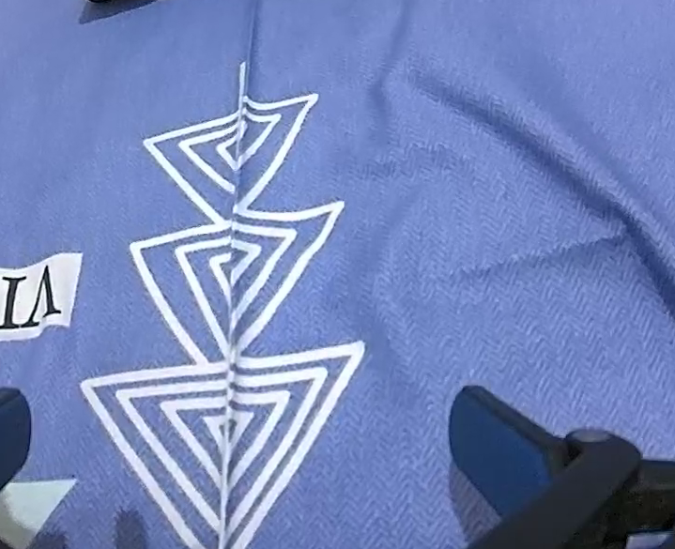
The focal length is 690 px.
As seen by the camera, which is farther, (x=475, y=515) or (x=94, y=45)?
(x=94, y=45)

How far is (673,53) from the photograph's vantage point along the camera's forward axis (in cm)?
25.0

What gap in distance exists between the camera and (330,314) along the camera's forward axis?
9.41 inches

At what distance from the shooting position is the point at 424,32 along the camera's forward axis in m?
0.29

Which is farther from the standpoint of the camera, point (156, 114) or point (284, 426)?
point (156, 114)

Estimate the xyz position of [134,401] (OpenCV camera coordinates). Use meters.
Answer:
(-0.071, 0.046, 0.235)

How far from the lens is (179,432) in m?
0.23

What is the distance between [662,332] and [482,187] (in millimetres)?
84

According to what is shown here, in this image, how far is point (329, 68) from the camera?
0.974ft

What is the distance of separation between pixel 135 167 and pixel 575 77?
19.2cm

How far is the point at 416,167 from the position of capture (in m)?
0.26

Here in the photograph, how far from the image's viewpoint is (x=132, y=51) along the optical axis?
34.1 cm

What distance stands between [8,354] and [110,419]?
0.198ft

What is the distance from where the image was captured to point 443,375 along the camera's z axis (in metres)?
0.22

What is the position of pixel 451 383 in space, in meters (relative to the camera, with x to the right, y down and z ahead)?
(0.037, 0.035, 0.218)

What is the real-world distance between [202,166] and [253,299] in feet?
0.24

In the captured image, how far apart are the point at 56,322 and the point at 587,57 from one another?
24.1 centimetres

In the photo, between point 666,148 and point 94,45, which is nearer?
point 666,148

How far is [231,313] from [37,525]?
104mm

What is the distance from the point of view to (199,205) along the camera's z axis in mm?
277

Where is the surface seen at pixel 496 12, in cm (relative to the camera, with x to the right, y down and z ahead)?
(7.3, -11.4, 28.5)
